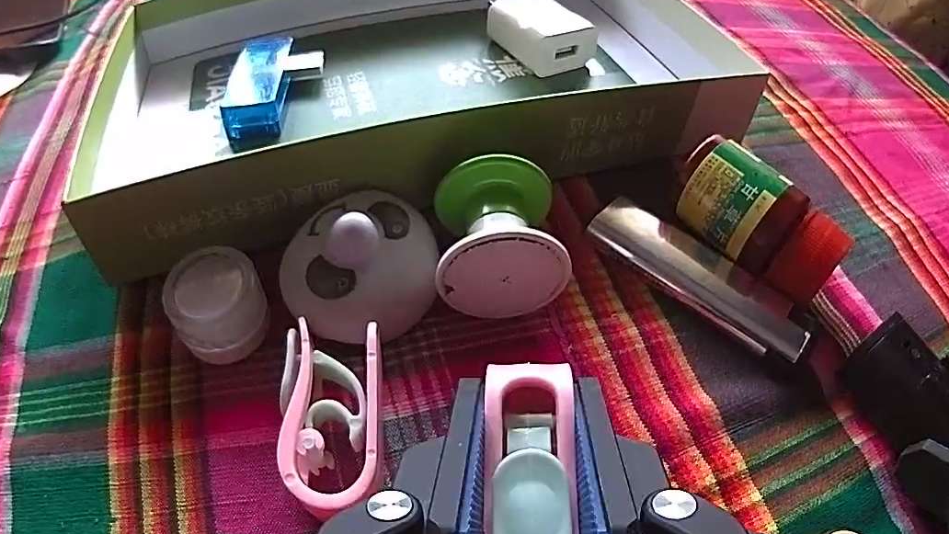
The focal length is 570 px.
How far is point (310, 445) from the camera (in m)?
0.11
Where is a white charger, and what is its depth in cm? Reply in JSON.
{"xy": [543, 34], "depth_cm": 21.7}
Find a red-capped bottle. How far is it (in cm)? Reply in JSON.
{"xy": [764, 209], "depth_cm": 15.3}
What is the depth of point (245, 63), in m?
0.20
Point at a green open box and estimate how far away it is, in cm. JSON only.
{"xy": [376, 176], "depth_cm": 15.5}
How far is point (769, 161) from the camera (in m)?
0.21
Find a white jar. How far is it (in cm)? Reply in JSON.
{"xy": [215, 301], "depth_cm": 12.6}
